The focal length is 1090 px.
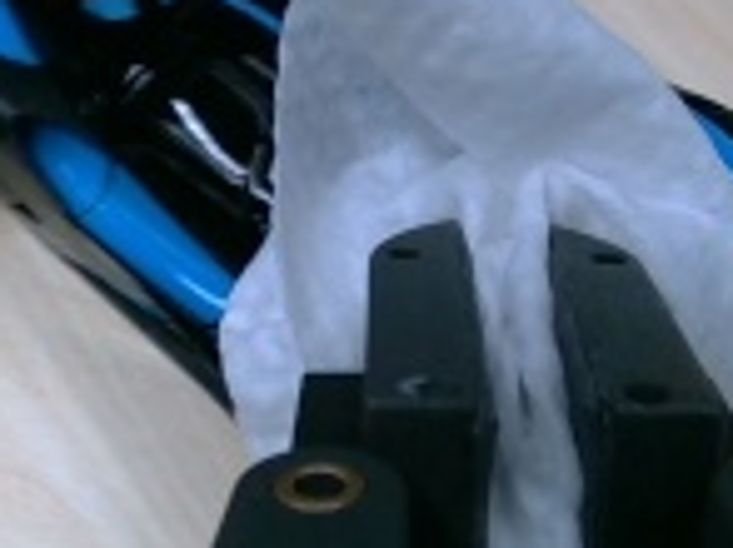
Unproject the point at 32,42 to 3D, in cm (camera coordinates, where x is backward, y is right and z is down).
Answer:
(-14.6, -4.5, -3.1)

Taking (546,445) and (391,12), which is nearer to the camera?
(546,445)

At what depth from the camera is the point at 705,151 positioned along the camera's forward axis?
0.111 metres

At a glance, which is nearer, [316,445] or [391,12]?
[316,445]

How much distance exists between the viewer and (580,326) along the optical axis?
8.3cm

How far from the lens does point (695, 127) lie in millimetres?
113

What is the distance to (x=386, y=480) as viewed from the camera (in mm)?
69

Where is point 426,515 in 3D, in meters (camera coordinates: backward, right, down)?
(-0.075, 0.004, 0.017)

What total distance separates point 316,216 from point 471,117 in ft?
0.063

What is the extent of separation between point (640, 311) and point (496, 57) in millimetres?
35

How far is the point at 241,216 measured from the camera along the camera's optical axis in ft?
0.409

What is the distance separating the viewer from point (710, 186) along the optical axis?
10.9 centimetres

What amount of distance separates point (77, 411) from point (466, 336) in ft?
0.265

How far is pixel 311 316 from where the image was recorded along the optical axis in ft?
0.345

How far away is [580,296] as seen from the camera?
8.8 centimetres

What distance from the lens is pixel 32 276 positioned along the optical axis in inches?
6.14

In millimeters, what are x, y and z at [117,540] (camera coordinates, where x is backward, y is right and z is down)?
(-138, -31, 33)

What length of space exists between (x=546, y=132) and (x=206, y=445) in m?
0.062

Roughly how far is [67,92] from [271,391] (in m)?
0.060
